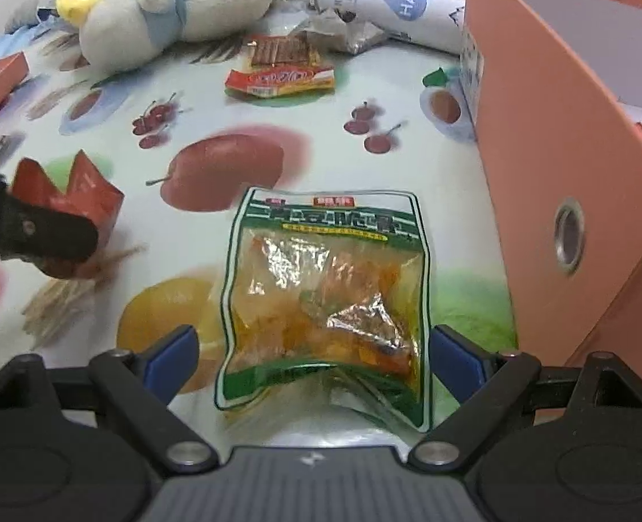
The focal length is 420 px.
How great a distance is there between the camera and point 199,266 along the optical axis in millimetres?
214

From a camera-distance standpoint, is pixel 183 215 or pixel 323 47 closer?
pixel 183 215

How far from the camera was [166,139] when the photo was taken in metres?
0.297

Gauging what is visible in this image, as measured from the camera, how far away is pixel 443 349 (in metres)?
0.118

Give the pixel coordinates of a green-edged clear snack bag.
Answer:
(325, 300)

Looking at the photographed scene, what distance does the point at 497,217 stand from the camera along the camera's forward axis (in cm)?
22.1

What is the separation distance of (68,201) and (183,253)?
0.073 metres

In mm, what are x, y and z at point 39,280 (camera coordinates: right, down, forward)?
(-163, 14, 207)

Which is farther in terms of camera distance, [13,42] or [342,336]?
[13,42]

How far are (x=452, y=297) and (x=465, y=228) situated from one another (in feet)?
0.160

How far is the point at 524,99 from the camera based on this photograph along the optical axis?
0.167 m

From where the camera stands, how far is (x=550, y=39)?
0.417ft

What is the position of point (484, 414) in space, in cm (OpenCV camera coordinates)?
(2.9, 2.8, 6.8)

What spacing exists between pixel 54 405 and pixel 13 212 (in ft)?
0.188

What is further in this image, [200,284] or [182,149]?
[182,149]

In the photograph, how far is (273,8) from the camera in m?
0.471

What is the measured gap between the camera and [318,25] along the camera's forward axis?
34.0 centimetres

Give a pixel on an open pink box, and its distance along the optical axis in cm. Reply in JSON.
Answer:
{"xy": [593, 163], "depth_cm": 10.5}
